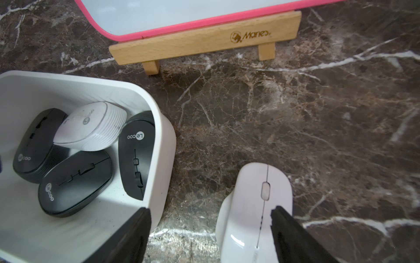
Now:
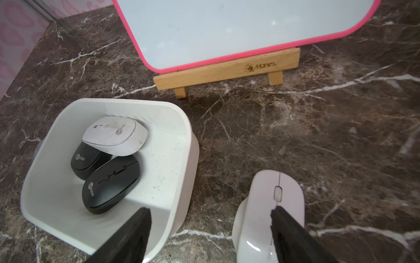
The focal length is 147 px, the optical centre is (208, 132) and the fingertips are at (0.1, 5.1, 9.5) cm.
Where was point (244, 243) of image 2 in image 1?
[228, 240]
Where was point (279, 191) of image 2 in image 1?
[267, 187]
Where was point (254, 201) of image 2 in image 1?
[240, 196]
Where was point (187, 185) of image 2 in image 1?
[161, 180]
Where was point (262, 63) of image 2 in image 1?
[252, 31]
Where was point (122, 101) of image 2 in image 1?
[69, 78]
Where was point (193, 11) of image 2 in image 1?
out of view
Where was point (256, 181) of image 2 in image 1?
[242, 175]
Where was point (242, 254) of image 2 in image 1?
[226, 251]
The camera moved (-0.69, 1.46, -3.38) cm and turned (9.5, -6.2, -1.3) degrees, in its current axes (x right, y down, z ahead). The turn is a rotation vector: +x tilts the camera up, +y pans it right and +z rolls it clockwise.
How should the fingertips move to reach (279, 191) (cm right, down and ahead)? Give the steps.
Same point in image 1: (267, 187)
Lens distortion: small
Without the rotation = (267, 187) rotated by (-9.5, 6.2, 1.3) degrees = (291, 223)
Disparity in y = 223 − 191 = 32 px
Pixels from centre = 223 − 132 = 91 px
Depth = (focal length × move down − pixels from centre × move ahead) / disparity = (147 × 1.46 − 91 × (-3.38)) / 32 = (214.62 − (-307.58)) / 32 = 522.2 / 32 = 16.3 cm
Right of the camera ≈ 7.9 cm
Down from the camera ≈ 6.2 cm
Offset = (right, down, depth) − fingertips = (7.9, 6.2, 16.3) − (0.1, 5.1, 9.5) = (7.8, 1.1, 6.8) cm
Between the fingers? no
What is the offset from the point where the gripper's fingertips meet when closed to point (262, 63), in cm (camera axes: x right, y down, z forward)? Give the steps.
Same point in image 1: (252, 31)
Lens distortion: small
Without the rotation = (252, 31) rotated by (-9.5, 6.2, 1.3) degrees = (267, 62)
Disparity in x = 267 − 262 = 5 px, too small to triangulate
Depth ≈ 17.8 cm
Right of the camera ≈ 6.6 cm
Down from the camera ≈ -7.7 cm
Offset = (right, down, depth) − fingertips = (6.6, -7.7, 17.8) − (0.1, 5.1, 9.5) = (6.5, -12.8, 8.3) cm
Between the fingers? no
